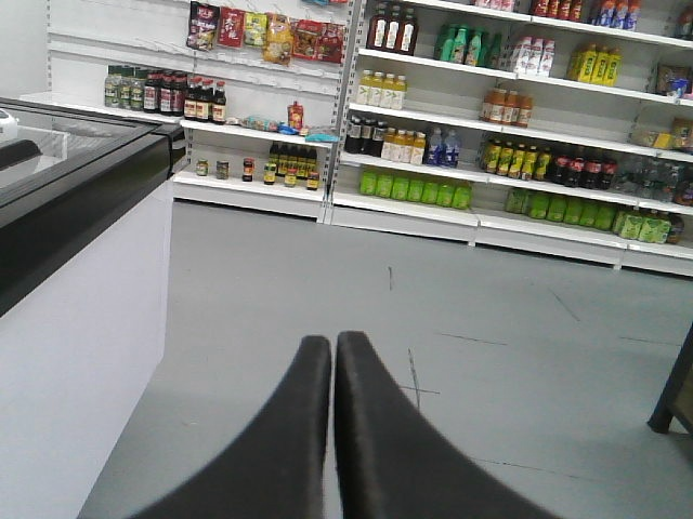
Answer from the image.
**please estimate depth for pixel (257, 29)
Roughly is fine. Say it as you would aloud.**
eleven feet

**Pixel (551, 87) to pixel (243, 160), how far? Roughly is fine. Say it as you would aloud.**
seven feet

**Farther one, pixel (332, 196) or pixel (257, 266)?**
pixel (332, 196)

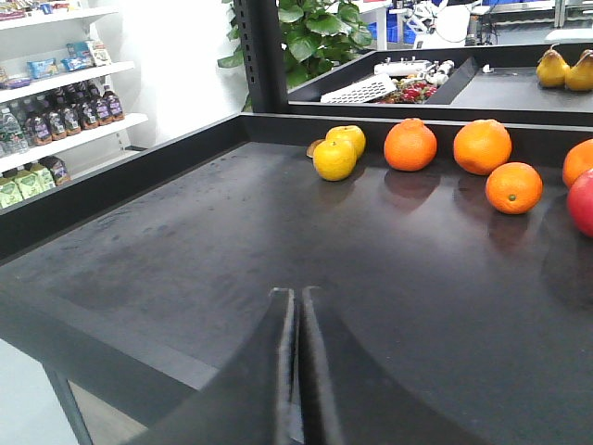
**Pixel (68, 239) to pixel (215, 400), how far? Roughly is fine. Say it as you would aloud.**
three feet

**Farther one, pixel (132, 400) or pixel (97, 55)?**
pixel (97, 55)

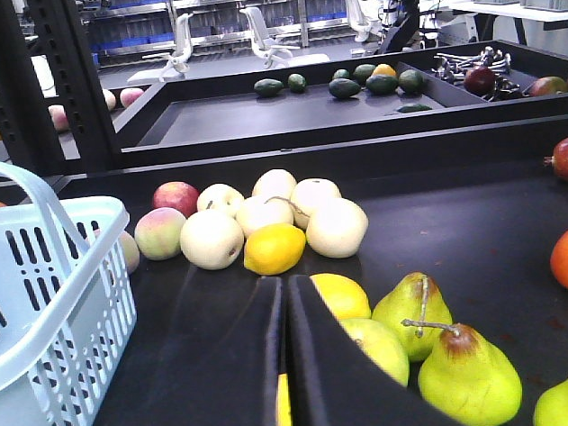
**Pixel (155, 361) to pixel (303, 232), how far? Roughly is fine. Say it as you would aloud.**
one foot

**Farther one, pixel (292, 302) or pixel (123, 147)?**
pixel (123, 147)

